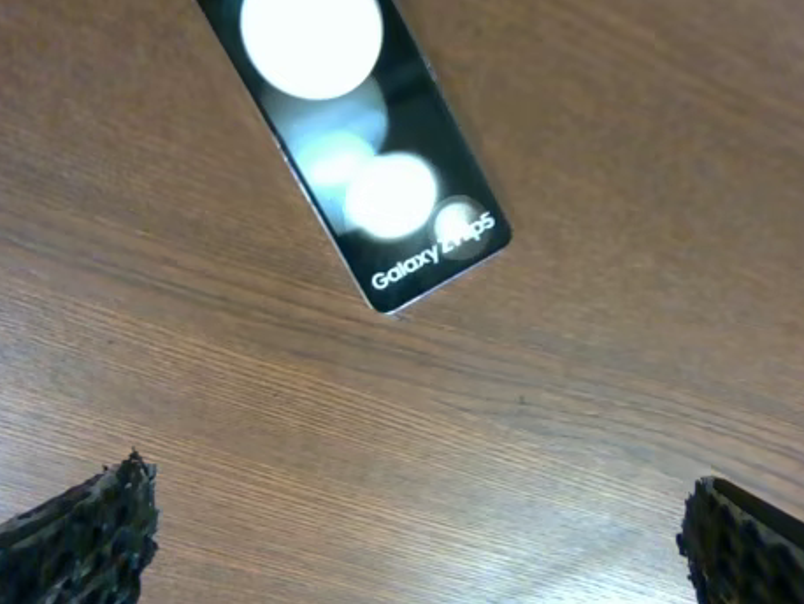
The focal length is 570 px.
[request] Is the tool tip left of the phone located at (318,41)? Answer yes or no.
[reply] no
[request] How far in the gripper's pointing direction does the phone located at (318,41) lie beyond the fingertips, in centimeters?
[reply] around 19.1 centimeters
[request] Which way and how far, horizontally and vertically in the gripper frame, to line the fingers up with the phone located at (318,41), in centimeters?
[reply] left by 4.7 centimeters / up by 6.6 centimeters
